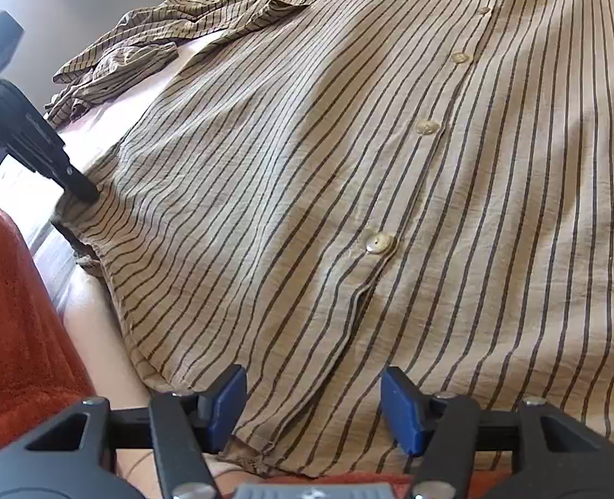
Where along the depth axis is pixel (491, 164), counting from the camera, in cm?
24.4
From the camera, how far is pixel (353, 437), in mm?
183
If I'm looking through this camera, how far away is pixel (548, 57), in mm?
293
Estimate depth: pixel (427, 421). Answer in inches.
3.4
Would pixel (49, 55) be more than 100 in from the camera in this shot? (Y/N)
N
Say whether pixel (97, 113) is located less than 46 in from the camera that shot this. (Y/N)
Y
